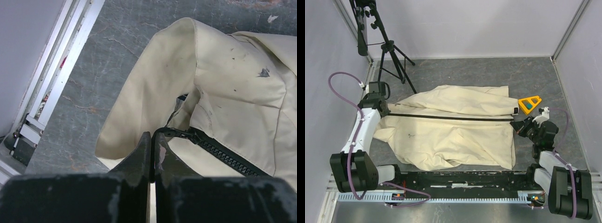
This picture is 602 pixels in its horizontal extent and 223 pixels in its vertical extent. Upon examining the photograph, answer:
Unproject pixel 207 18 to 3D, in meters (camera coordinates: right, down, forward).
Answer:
(0.071, -0.111, 0.236)

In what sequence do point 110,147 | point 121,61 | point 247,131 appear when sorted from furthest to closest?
point 121,61 > point 247,131 > point 110,147

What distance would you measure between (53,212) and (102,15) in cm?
27.4

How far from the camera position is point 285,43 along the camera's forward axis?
0.619 feet

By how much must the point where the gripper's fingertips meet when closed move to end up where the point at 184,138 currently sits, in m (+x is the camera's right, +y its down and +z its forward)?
(0.032, 0.009, 0.050)

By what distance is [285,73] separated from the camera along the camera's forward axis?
199mm

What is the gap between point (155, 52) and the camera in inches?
6.35

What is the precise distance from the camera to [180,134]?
0.194 m

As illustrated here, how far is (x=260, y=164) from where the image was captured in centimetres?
20.5

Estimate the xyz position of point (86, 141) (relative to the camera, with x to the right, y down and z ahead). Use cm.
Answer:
(-9.1, 4.5, 30.1)

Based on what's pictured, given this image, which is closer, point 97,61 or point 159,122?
point 159,122

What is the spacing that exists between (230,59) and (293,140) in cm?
11.4

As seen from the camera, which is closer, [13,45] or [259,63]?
[259,63]

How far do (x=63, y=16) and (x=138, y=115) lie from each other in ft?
0.694

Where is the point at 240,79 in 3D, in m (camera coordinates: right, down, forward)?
(0.090, -0.031, 0.193)

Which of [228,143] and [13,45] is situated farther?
[13,45]

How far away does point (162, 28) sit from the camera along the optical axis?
0.249 metres

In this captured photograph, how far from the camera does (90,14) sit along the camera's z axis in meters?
0.269

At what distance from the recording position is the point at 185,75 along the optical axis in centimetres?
18.5

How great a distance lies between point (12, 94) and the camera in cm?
31.9

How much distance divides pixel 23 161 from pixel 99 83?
0.691 feet

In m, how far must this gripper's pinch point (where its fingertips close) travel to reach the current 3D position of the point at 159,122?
0.030

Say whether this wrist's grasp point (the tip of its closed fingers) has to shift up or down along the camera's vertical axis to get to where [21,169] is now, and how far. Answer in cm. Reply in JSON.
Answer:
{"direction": "down", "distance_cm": 8.0}

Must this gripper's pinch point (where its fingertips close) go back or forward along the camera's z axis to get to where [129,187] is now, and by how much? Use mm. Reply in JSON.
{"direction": "back", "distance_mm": 109}

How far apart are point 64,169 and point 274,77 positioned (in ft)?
1.026

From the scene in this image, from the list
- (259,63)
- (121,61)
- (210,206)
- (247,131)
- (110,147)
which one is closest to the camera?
(210,206)

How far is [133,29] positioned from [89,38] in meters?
0.062
